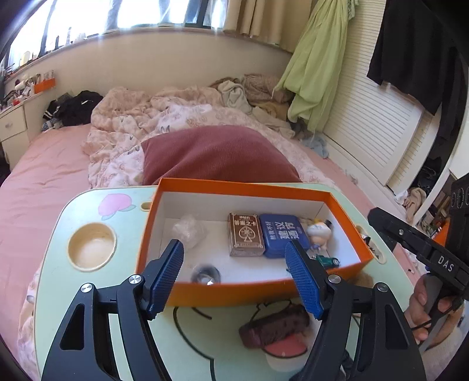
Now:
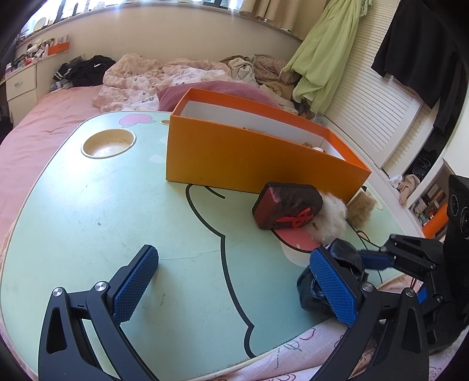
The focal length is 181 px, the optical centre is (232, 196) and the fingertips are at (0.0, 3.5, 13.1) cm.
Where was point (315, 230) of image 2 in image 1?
[303, 336]
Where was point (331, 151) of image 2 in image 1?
[331, 219]
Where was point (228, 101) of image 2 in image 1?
[207, 186]
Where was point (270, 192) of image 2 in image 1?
[252, 333]
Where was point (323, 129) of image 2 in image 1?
[321, 192]
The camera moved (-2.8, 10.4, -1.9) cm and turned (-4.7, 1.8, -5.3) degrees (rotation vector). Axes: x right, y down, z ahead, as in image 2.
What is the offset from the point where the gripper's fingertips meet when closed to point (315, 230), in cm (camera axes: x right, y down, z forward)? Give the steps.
In image 1: (303, 336)
Lens distortion: too large to triangulate
Estimated depth ≈ 16.4 cm
Right of the camera ≈ 8.2 cm
Down from the camera ≈ 3.3 cm
Offset = (right, down, depth) - fingertips = (8.2, 3.3, 16.4) - (0.0, 3.5, 13.1) = (8.2, -0.2, 3.3) cm
If I closed now, would that point be between the fingertips? no
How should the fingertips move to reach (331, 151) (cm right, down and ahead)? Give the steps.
In image 1: (331, 219)
Lens distortion: too large to triangulate
Estimated depth ≈ 26.1 cm
Right of the camera ≈ 16.4 cm
Down from the camera ≈ -7.5 cm
Offset = (right, down, depth) - fingertips = (16.4, -7.5, 26.1) - (0.0, 3.5, 13.1) = (16.4, -11.0, 13.0) cm
If I closed now, would that point be between the fingertips? no
